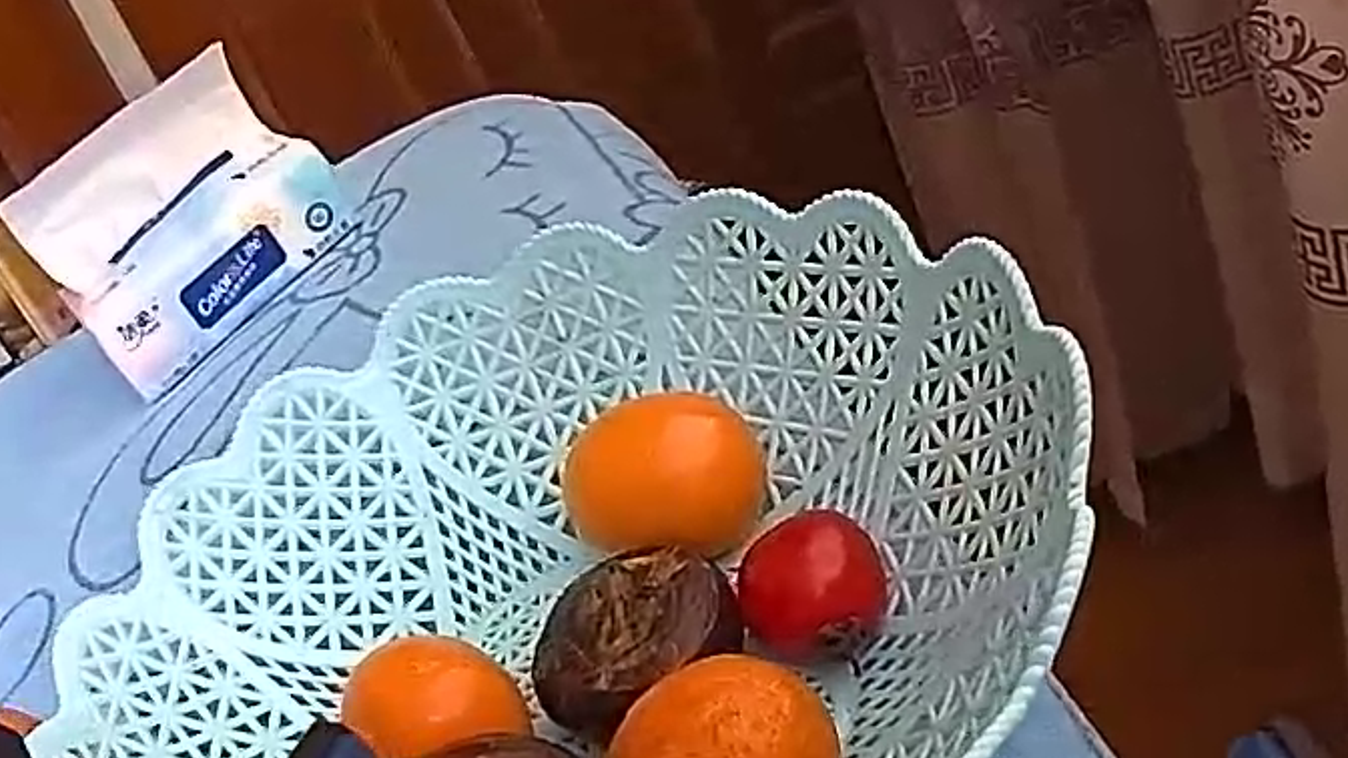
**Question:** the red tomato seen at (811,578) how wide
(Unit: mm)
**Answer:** Roughly 28 mm.

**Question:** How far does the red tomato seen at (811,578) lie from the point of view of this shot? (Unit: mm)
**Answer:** Maybe 225 mm.

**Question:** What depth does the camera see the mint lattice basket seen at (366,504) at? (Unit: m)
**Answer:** I'd estimate 0.289 m.

